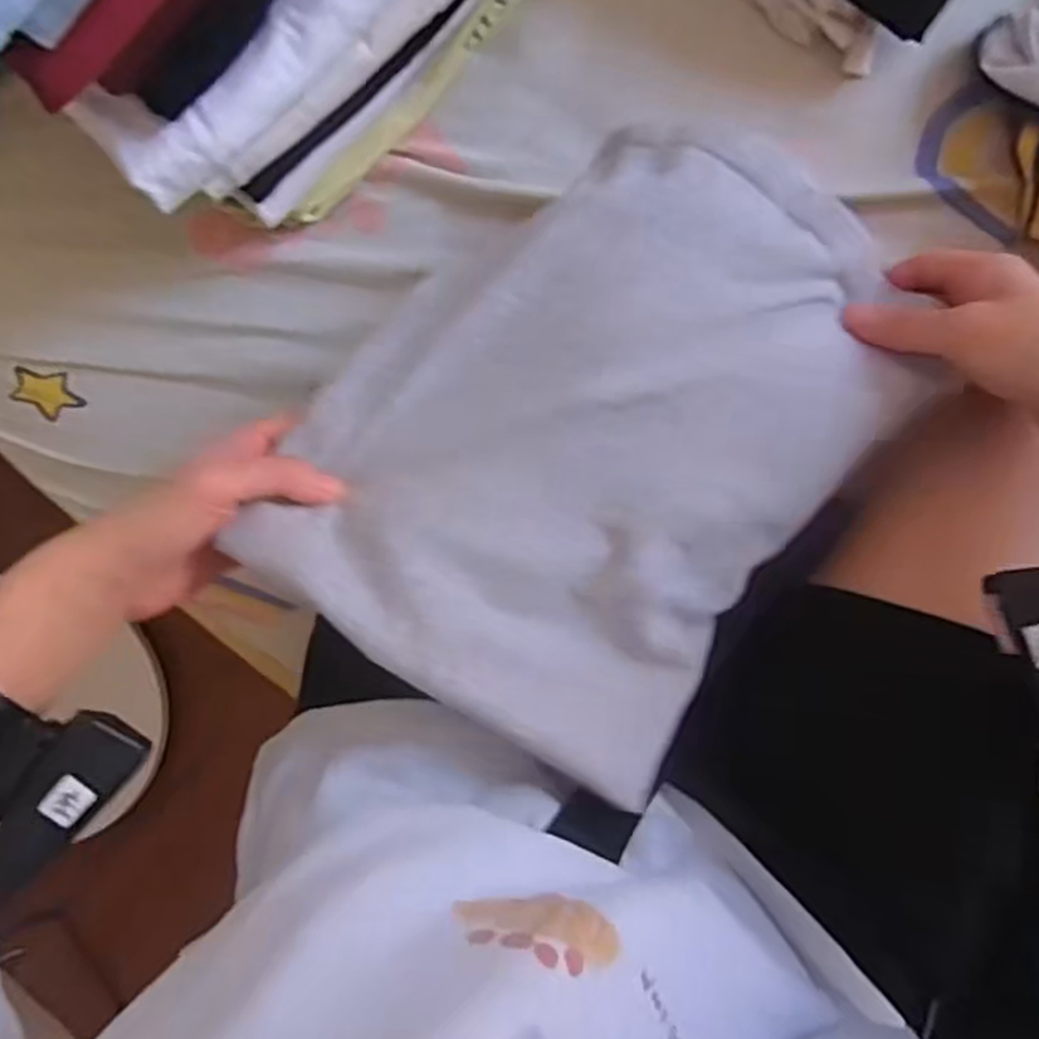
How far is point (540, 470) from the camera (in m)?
0.343
